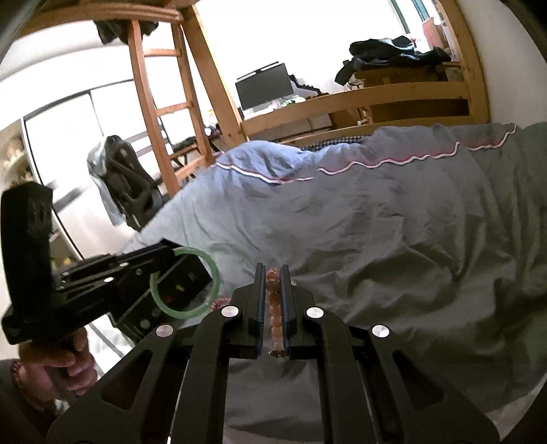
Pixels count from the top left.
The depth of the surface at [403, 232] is 231 millimeters.
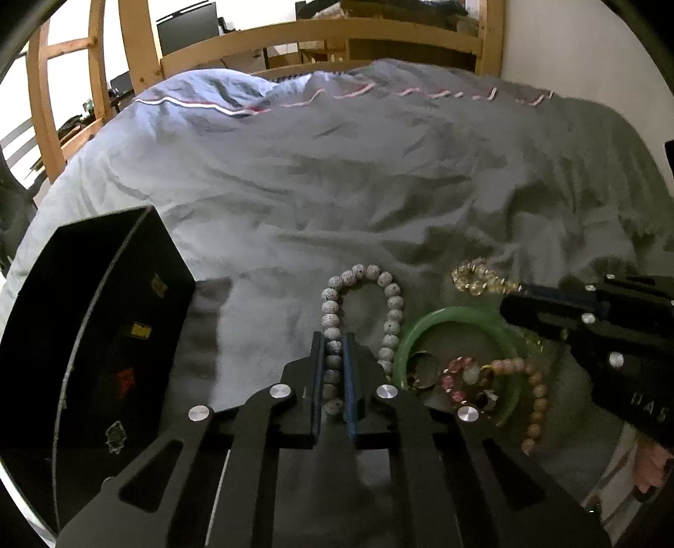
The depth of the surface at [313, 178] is 198 millimeters.
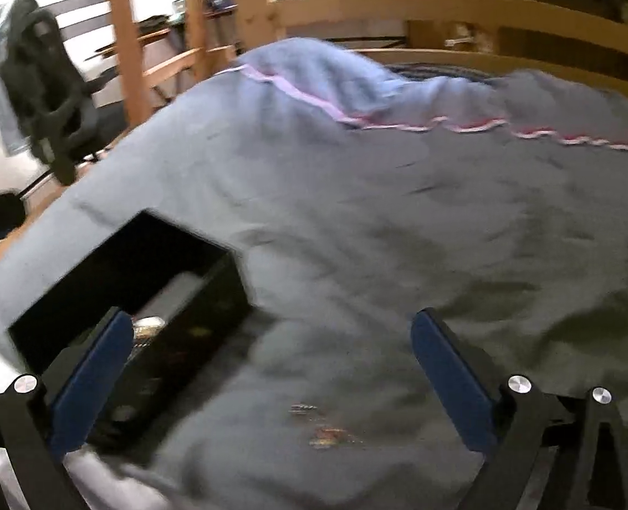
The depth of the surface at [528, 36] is 579 millimeters.
